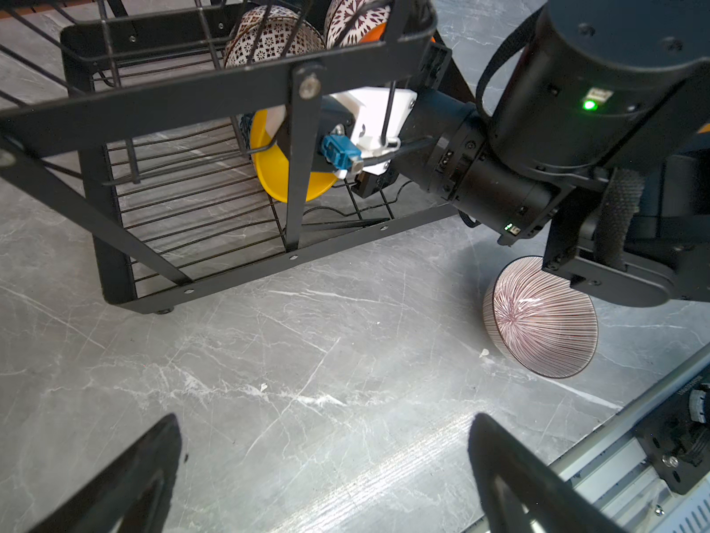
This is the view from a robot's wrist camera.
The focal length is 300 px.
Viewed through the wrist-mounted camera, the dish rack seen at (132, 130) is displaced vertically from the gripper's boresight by 8 centimetres up.
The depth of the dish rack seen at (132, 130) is 10 centimetres.
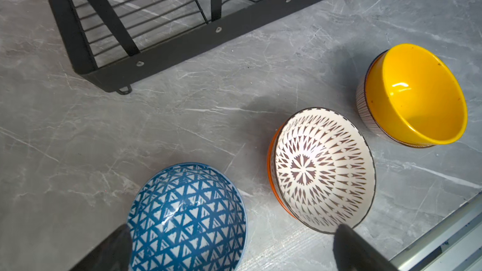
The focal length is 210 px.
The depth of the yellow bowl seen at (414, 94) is 27 centimetres.
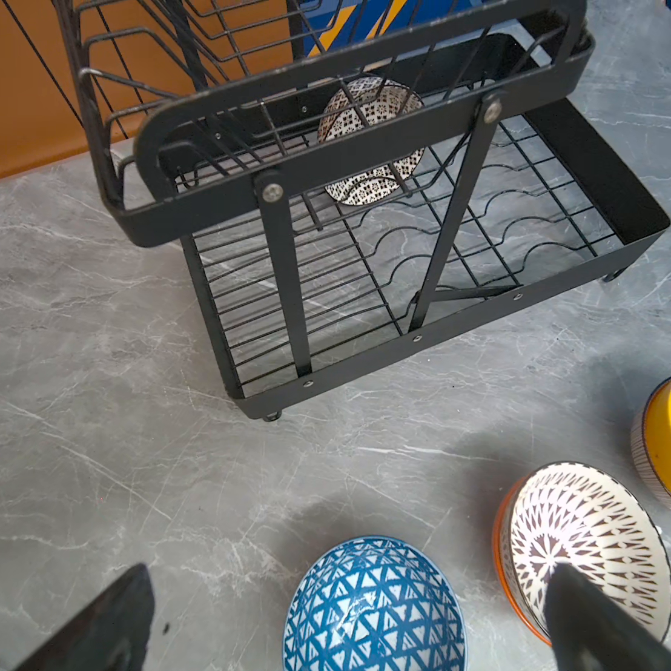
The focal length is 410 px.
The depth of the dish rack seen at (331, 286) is 41 centimetres.
